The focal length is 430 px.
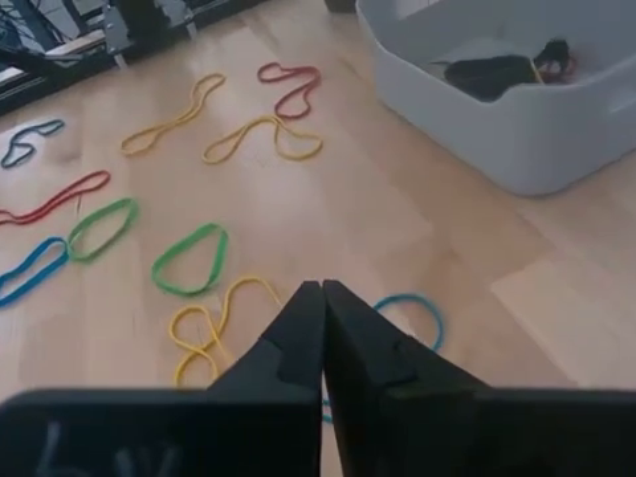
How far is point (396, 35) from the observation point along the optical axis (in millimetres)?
362

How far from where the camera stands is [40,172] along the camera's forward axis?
0.431 meters

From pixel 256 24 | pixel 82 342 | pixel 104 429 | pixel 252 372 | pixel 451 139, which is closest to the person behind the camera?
pixel 104 429

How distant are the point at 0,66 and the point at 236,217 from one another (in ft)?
1.864

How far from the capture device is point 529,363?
210mm

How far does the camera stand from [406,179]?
30.9 centimetres

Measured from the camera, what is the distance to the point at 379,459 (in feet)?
0.216

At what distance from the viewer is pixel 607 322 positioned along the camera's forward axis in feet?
0.708

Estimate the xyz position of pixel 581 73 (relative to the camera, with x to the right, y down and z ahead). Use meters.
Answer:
(0.196, -0.123, 0.338)

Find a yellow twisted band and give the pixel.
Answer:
(210, 330)

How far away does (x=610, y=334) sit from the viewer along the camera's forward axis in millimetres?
212

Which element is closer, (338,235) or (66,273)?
(338,235)

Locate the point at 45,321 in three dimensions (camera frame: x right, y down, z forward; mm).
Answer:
(-194, 59, 288)

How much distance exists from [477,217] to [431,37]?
0.193 m

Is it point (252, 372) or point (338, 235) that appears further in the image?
point (338, 235)

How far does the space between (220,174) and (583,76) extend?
11.37 inches

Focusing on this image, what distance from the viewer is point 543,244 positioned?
0.252m

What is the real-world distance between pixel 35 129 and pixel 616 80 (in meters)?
0.576
